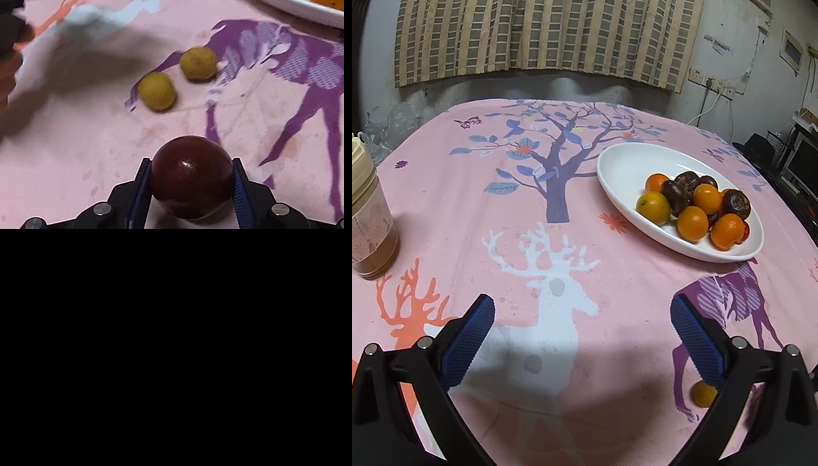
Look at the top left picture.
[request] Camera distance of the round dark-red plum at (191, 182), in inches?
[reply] 3.6 inches
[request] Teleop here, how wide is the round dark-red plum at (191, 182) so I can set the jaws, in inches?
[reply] 1.4 inches
